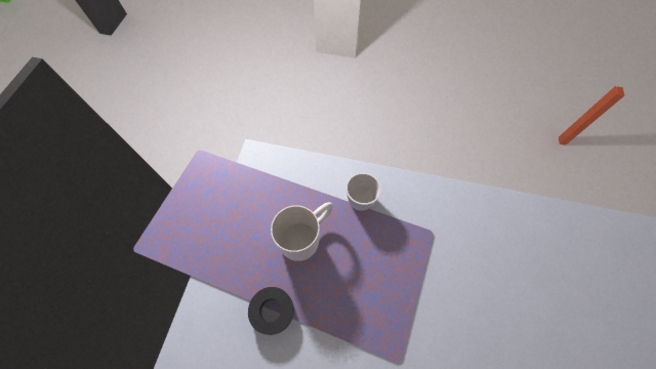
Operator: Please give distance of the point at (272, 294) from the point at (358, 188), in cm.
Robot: 22.7
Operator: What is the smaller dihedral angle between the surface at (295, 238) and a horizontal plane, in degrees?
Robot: 0
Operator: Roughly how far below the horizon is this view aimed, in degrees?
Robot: 64
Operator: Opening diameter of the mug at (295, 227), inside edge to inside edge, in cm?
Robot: 6.7
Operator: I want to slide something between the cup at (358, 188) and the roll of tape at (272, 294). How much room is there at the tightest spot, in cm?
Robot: 17.2
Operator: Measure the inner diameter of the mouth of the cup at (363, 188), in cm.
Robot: 5.3
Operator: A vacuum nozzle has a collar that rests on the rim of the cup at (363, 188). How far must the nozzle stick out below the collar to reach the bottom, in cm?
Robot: 3.9
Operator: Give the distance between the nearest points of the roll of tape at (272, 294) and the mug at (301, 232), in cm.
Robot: 4.7
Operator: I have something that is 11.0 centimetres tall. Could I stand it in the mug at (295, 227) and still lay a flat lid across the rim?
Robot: No.
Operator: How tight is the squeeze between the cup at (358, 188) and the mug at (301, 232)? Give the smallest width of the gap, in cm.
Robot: 2.9
